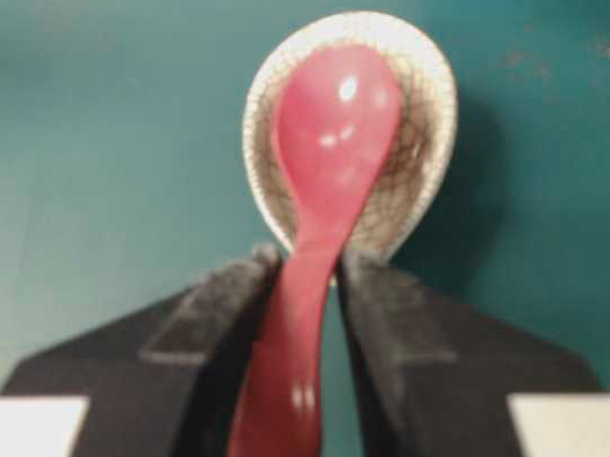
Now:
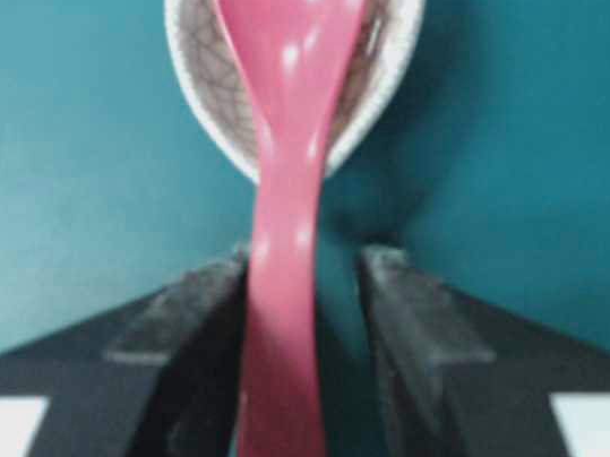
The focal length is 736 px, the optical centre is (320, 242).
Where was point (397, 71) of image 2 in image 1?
[433, 186]
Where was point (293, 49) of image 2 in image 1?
[347, 167]
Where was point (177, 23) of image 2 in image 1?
[252, 147]
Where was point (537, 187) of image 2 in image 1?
[556, 282]
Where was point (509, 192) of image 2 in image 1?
[532, 287]
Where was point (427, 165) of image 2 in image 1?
[460, 263]
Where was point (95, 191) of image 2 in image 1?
[179, 284]
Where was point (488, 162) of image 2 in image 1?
[513, 261]
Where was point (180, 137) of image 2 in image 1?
[251, 239]
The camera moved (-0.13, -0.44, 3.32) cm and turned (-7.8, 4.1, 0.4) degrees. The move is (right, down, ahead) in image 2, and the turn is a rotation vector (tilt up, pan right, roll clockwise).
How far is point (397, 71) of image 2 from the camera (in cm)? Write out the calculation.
In image 1: (433, 186)
Lens distortion: small
Without the rotation = (433, 186) rotated by (7.8, -4.1, -0.4) degrees = (380, 84)
Disparity in x = 380 - 397 = -17 px
Pixels from centre = 380 - 320 = 60 px
Depth = (focal length * move right - pixels from centre * move ahead) / disparity = (736 * (-0.13) - 60 * 3.32) / (-17) = (-95.68 - 199.2) / (-17) = -294.88 / (-17) = 17.3 cm
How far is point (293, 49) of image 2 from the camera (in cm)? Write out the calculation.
In image 1: (347, 167)
Lens distortion: small
Without the rotation = (347, 167) rotated by (7.8, -4.1, -0.4) degrees = (293, 64)
Disparity in y = 64 - 49 = 15 px
Pixels from centre = 64 - 242 = -178 px
Depth = (focal length * move down - pixels from centre * move ahead) / disparity = (736 * (-0.44) - (-178) * 3.32) / 15 = (-323.84 - (-590.96)) / 15 = 267.12 / 15 = 17.8 cm
